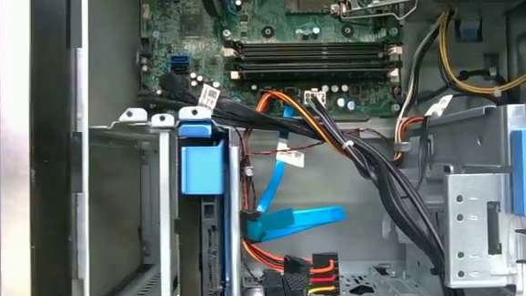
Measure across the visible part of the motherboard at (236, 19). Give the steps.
Real size ≈ 24.0 cm
Opposite edges: (142, 18), (399, 23)
Size in pixels = √((399 − 142)² + (23 − 18)²) = 257 px
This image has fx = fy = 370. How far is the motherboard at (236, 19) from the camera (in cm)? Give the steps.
Depth = focal length × real size / size in pixels = 370 × 24.0 / 257 = 34.6 cm
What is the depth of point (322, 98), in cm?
31.5
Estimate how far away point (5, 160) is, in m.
0.359
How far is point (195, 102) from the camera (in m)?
0.274
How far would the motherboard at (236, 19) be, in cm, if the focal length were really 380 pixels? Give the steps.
Depth = focal length × real size / size in pixels = 380 × 24.0 / 257 = 35.5 cm
